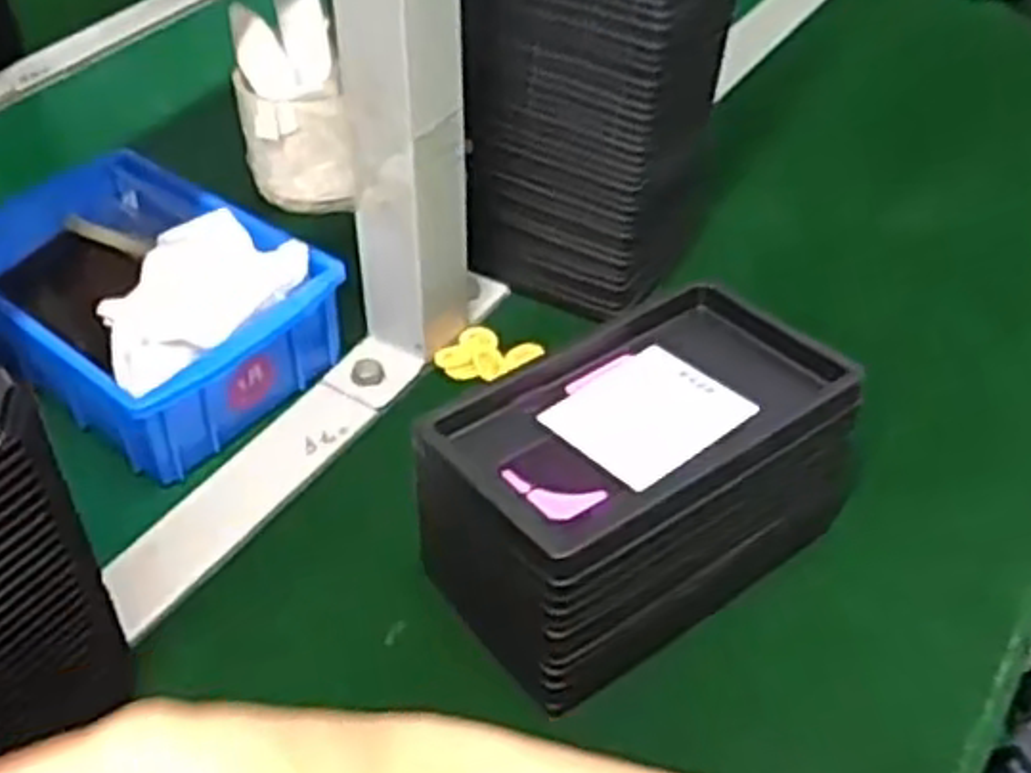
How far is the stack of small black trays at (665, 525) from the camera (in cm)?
47.2
